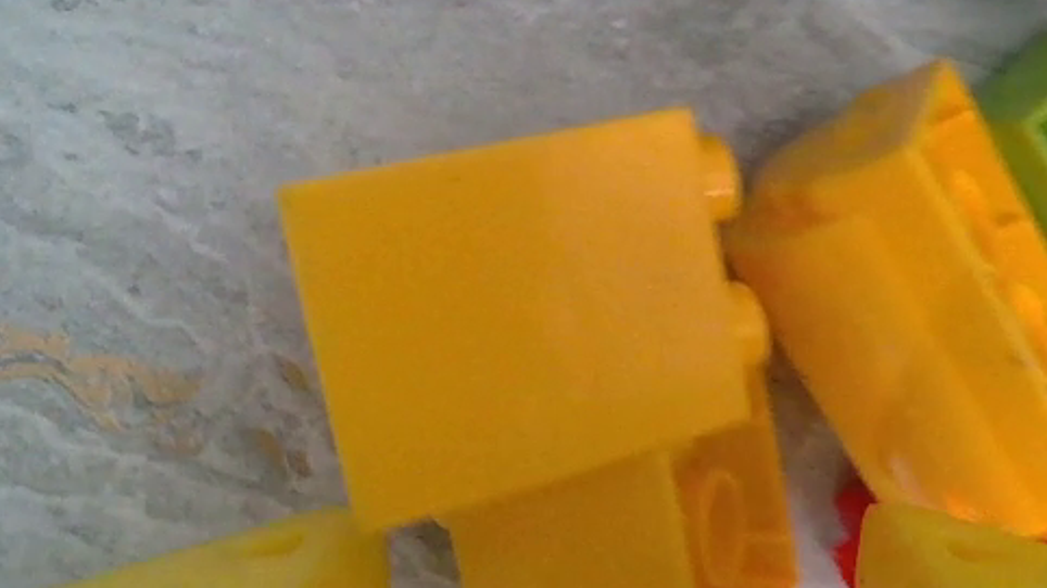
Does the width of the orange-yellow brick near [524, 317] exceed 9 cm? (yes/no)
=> No.
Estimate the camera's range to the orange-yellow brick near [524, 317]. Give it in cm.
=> 8
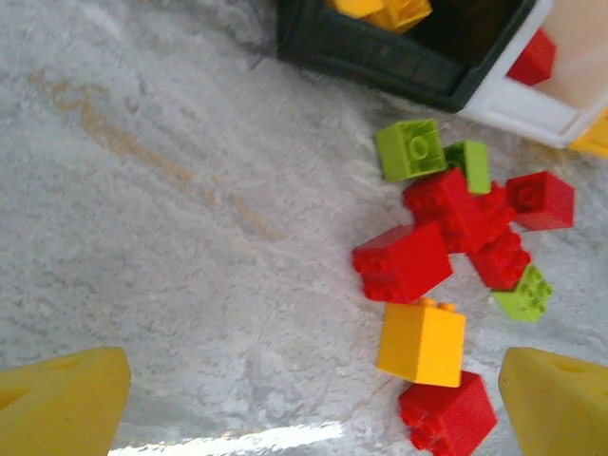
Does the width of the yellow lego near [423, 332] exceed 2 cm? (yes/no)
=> Yes.
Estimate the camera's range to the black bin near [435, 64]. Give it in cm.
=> 20
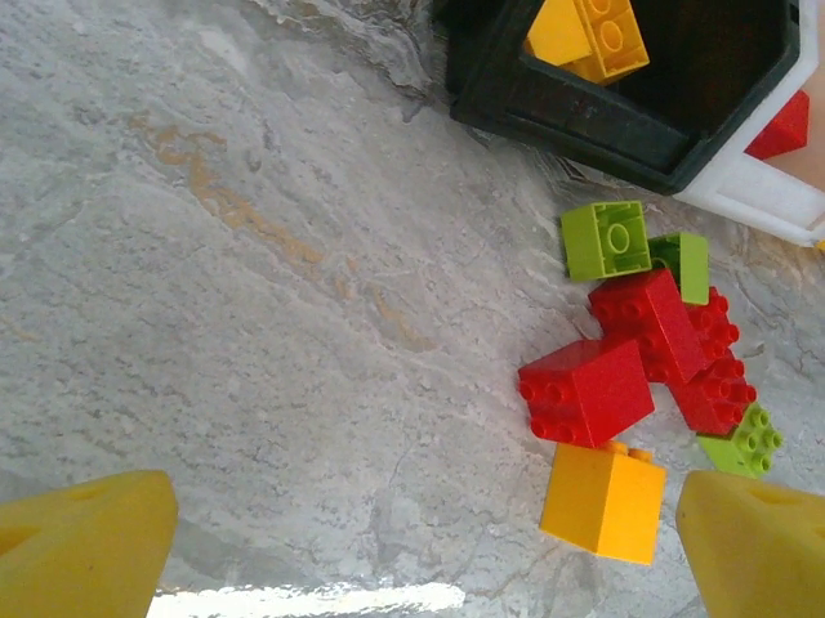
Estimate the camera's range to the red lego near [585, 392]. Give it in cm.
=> 19
